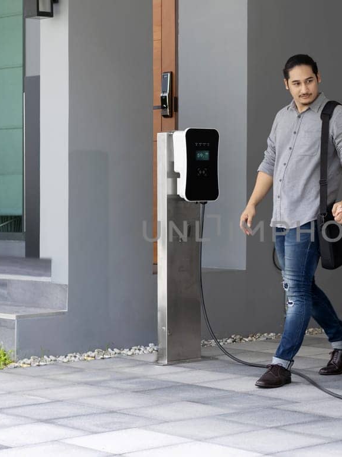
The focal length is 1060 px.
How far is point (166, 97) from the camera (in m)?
8.047
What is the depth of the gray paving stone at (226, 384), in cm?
616.0
